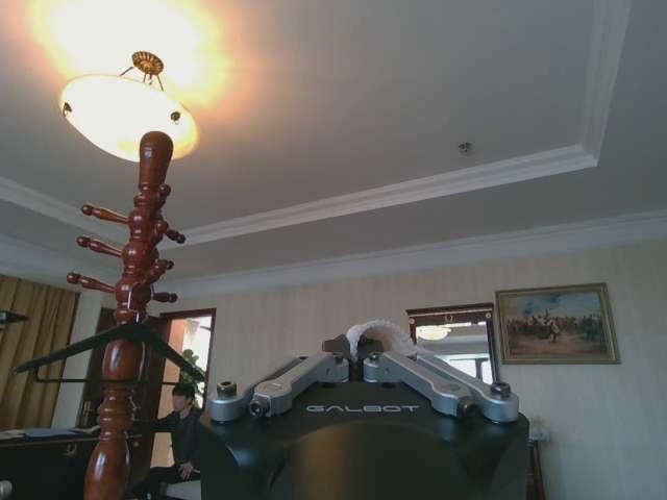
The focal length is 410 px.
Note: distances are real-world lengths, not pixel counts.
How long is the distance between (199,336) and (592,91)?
178.66 inches

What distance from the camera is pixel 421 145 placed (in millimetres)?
2578

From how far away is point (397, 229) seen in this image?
3.556m

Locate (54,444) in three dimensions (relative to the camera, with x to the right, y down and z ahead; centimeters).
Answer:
(-187.9, 131.5, 276.7)

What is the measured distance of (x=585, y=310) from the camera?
3163mm

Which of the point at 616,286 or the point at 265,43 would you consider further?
the point at 616,286

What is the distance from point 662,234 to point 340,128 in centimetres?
263.8

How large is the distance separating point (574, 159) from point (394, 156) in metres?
1.135

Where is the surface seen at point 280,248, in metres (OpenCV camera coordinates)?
(-0.473, -0.043, 4.036)

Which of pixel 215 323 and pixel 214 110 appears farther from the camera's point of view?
pixel 215 323

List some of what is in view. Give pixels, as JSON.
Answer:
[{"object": "clothes hanger", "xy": [129, 332]}]

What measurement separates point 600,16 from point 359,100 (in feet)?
3.630

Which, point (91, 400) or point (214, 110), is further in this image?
point (91, 400)

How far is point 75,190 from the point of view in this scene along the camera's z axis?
3227 mm

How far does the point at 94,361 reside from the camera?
15.024ft

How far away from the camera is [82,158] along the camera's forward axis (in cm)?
279.2

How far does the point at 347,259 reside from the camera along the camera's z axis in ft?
14.060

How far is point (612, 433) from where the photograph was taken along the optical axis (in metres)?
2.859
